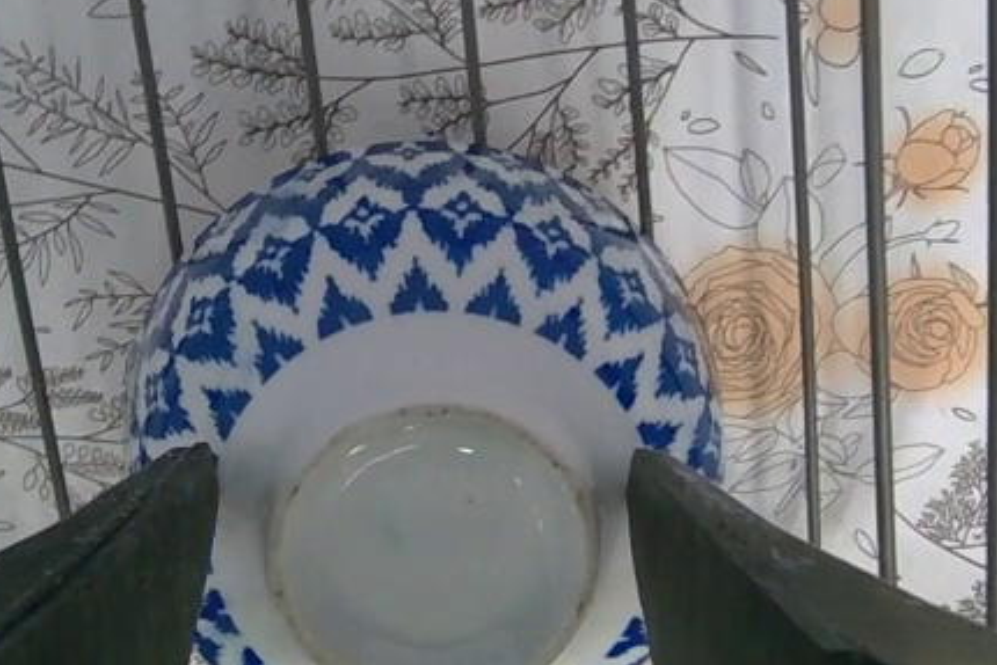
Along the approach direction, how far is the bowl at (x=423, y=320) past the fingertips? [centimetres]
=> 2.0 cm forward.
